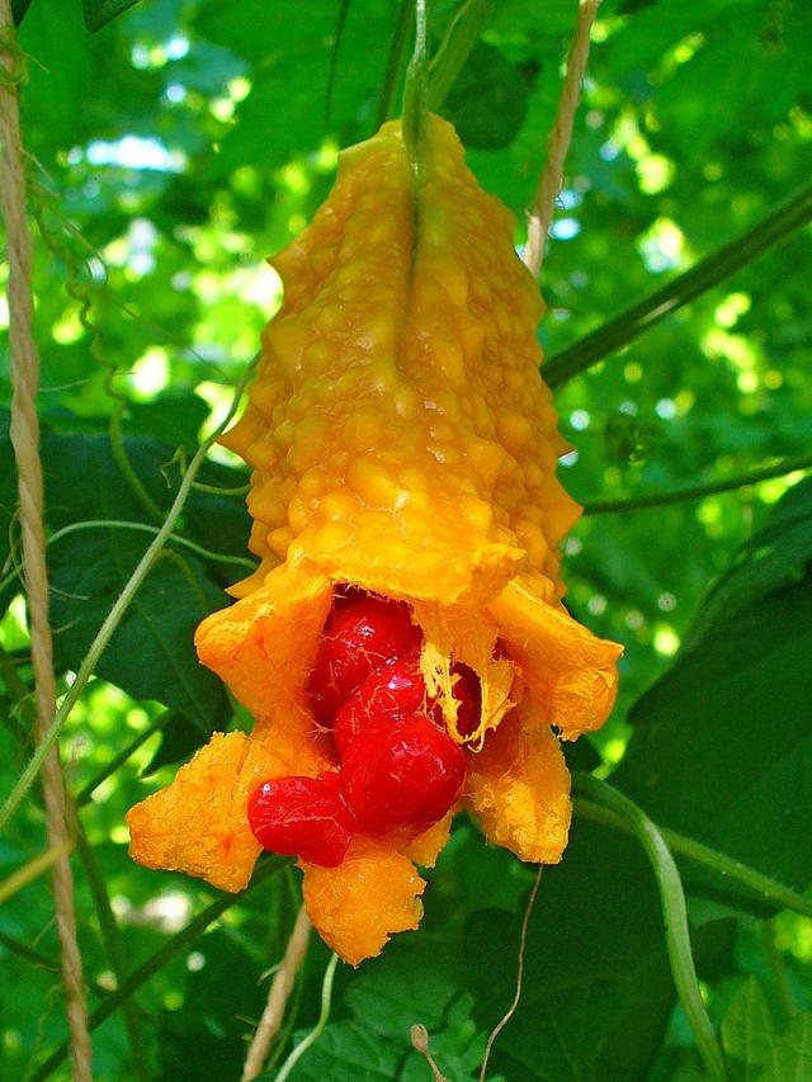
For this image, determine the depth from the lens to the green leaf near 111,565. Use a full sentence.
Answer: The distance between the lens and the green leaf near 111,565 is 270 mm.
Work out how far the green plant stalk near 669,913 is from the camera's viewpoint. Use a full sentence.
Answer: Along the camera's viewing axis, the green plant stalk near 669,913 is 237 mm out.
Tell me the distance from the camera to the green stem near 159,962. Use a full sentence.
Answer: The green stem near 159,962 sits 260 mm from the camera.
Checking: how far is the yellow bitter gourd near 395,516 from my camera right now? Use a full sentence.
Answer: From where the picture was taken, the yellow bitter gourd near 395,516 is about 213 mm away.
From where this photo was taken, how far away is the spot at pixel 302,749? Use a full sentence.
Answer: The camera sees the spot at pixel 302,749 at a depth of 222 mm.
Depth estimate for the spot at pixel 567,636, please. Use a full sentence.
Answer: The distance from the camera to the spot at pixel 567,636 is 212 mm.
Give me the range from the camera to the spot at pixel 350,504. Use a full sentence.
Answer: The camera sees the spot at pixel 350,504 at a depth of 216 mm.
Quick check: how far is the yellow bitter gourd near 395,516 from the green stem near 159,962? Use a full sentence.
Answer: The direct distance between the yellow bitter gourd near 395,516 and the green stem near 159,962 works out to 86 mm.
